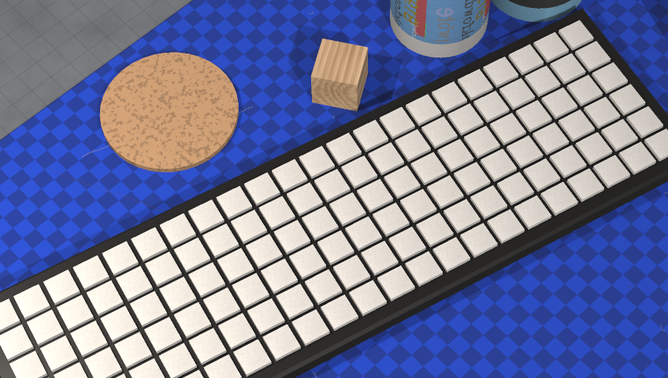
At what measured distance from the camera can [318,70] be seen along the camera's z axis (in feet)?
3.14

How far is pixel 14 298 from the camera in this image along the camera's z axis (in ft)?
2.94

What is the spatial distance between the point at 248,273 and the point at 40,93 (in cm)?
93.9

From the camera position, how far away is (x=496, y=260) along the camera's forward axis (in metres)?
0.91

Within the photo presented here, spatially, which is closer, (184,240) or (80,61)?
(184,240)

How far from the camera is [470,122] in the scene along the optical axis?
3.119 ft

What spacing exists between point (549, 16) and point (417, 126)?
0.13 m

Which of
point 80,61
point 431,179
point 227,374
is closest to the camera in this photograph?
point 227,374

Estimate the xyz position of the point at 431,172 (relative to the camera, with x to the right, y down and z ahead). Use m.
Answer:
(0.059, -0.010, 0.933)

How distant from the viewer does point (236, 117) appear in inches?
38.19

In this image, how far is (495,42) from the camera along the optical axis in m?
1.00

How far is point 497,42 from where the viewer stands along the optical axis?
39.40 inches

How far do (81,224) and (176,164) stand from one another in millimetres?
69

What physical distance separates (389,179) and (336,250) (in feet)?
0.19

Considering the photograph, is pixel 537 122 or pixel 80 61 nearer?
pixel 537 122

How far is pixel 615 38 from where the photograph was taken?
39.41 inches

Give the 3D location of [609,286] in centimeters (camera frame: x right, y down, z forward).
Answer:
(16.3, 5.8, 91.2)
